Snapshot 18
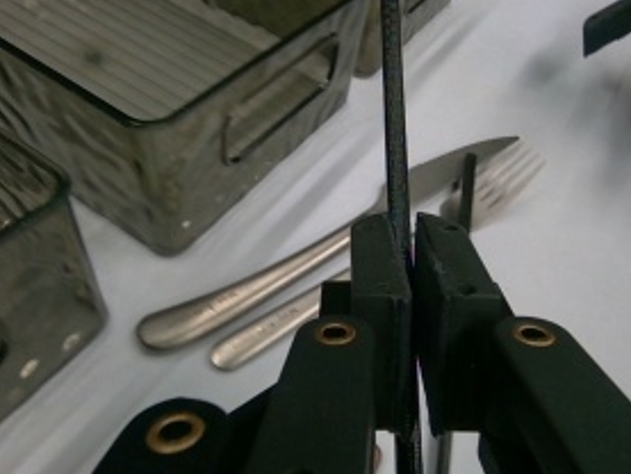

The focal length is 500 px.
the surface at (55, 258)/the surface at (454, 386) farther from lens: the surface at (55, 258)
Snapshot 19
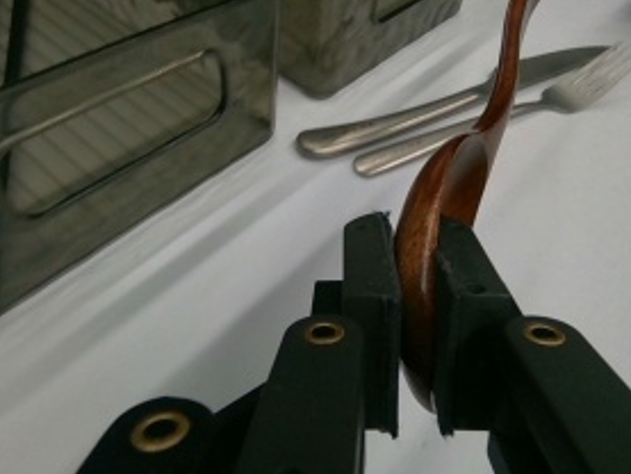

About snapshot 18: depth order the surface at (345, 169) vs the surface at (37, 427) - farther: the surface at (345, 169)
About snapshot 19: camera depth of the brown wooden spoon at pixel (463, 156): 0.120 m
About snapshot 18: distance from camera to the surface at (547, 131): 0.311 m
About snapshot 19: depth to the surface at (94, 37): 0.272 m
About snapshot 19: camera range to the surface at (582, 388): 0.058 m
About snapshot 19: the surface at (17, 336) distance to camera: 0.177 m
